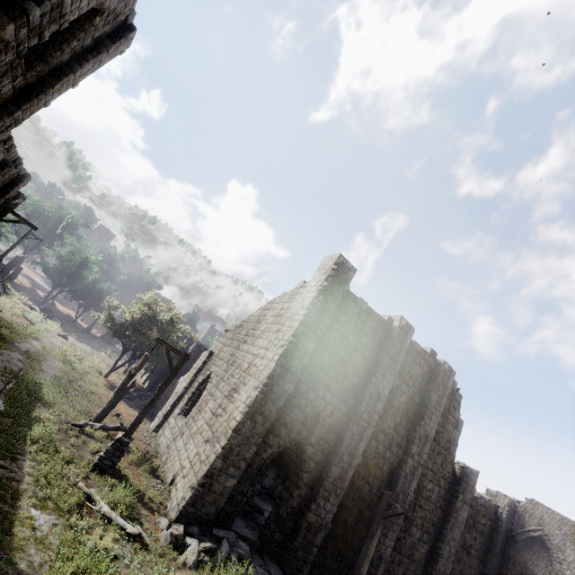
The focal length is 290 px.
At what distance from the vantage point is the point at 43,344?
21.0 m

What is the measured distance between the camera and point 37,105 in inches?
407

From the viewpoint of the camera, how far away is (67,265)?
37.2 m

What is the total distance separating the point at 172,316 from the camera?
26.1 metres

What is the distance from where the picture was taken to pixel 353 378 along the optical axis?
1405 centimetres

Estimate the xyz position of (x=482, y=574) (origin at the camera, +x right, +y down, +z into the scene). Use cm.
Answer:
(1171, 1721, 1723)

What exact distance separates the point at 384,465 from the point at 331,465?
11.9ft

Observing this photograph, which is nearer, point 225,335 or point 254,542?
point 254,542

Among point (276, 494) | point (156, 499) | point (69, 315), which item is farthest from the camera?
point (69, 315)

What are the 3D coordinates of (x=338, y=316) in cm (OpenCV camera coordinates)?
(246, 142, 1395)

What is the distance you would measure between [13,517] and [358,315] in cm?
1308

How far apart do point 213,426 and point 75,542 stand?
6581 millimetres

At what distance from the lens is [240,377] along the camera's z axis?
14203 mm

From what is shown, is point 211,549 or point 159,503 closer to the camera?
point 211,549

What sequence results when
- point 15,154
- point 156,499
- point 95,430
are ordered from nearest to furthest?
point 156,499 → point 95,430 → point 15,154

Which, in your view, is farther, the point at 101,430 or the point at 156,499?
the point at 101,430

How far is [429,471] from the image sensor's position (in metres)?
16.0

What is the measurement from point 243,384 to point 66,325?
32572 mm

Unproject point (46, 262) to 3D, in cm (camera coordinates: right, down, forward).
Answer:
(-2921, -299, 3481)

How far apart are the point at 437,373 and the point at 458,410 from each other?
333 cm

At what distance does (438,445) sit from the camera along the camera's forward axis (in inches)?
649

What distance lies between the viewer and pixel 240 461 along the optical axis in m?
10.8

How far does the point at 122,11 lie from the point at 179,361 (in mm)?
13071
